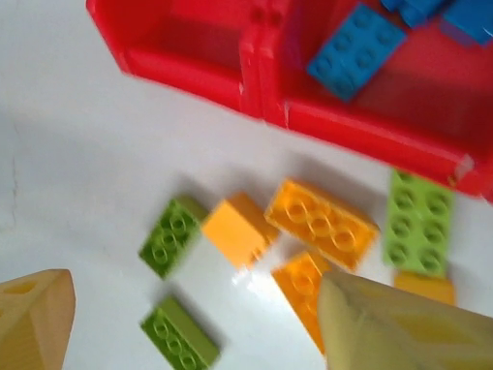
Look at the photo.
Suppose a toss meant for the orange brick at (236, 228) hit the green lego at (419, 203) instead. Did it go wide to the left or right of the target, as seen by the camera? Right
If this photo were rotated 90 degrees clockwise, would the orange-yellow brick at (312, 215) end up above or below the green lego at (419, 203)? Above
